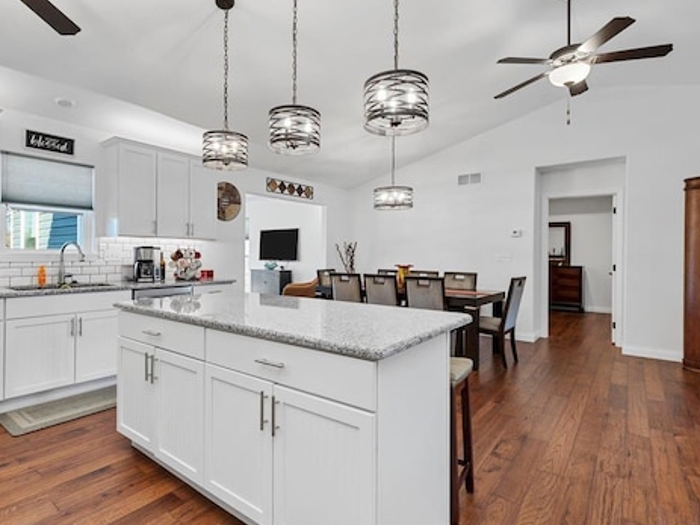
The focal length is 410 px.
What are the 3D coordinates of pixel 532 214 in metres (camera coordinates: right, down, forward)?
(2.59, -0.70, 6.04)

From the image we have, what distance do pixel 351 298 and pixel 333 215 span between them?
121 inches

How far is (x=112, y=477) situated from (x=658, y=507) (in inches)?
109

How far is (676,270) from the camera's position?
16.8ft

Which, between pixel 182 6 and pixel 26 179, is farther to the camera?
pixel 26 179

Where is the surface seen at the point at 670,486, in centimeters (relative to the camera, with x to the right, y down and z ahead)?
(168, 118, 229)

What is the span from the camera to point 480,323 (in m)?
4.84

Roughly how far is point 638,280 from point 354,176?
430 cm

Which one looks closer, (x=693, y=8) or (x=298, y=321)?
(x=298, y=321)

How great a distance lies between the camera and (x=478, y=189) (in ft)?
21.4

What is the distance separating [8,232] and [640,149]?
6.91m

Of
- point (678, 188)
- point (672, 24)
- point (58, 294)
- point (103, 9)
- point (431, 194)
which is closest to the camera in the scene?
point (103, 9)

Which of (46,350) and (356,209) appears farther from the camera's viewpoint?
(356,209)

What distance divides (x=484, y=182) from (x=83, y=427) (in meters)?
5.88

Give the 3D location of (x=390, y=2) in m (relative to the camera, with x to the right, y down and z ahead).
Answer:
(0.30, -1.99, 3.13)

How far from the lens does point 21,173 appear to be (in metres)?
3.43

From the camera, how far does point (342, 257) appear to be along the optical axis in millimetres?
7666

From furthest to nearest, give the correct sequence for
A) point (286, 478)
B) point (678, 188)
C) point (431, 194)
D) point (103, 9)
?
point (431, 194)
point (678, 188)
point (103, 9)
point (286, 478)

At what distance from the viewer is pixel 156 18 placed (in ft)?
9.19

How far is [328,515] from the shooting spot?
1473 millimetres

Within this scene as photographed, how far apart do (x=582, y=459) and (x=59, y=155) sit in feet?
15.7

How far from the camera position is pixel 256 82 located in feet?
12.6

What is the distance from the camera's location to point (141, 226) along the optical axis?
4.10 meters
